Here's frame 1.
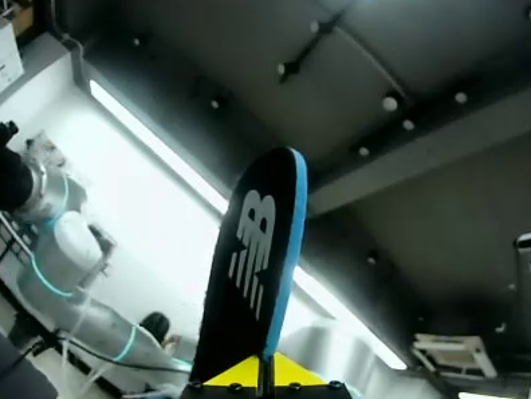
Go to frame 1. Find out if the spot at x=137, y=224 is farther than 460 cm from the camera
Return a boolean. False
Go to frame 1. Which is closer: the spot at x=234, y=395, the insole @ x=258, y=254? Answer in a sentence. The spot at x=234, y=395 is closest.
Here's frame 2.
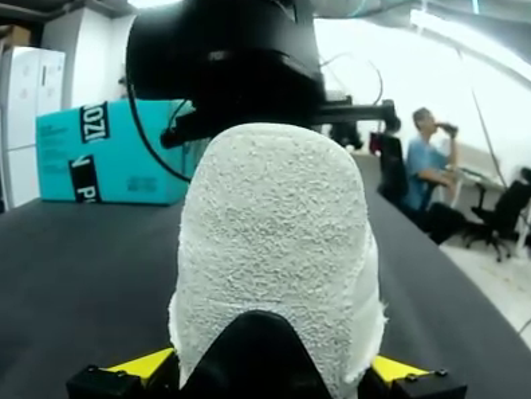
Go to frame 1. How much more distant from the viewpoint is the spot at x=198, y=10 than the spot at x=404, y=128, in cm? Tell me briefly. 44 cm behind.
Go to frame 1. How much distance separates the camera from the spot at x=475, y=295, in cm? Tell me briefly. 266 cm or so.
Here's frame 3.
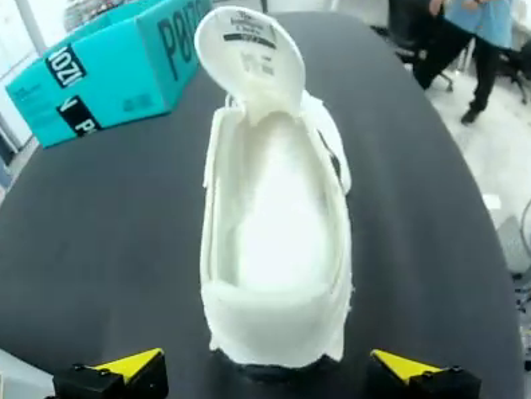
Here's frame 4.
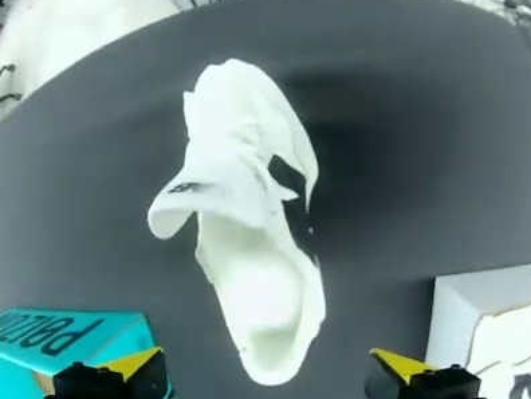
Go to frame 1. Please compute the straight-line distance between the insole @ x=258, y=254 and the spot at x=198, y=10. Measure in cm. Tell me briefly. About 309 cm.
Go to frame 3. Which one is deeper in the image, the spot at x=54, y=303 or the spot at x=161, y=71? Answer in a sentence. The spot at x=161, y=71, it's more distant.
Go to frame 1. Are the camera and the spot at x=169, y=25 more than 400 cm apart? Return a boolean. False
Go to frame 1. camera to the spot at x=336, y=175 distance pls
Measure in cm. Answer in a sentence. That's 258 cm.
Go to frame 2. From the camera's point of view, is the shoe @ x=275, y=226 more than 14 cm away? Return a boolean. False
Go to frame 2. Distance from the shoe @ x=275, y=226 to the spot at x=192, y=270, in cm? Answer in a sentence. They're about 3 cm apart.
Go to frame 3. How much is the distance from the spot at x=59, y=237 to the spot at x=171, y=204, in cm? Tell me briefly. About 15 cm apart.
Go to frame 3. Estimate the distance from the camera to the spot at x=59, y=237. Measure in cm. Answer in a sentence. I'd estimate 27 cm.
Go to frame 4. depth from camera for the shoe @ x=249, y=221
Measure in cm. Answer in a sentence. I'd say 15 cm.
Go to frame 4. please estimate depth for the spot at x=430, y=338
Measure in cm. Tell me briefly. Somewhere near 26 cm.
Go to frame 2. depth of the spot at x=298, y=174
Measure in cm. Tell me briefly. About 8 cm from the camera.
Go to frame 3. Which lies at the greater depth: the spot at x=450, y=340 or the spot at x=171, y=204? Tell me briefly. The spot at x=171, y=204, by depth.
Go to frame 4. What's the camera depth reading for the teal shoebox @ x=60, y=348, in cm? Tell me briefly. Roughly 22 cm.
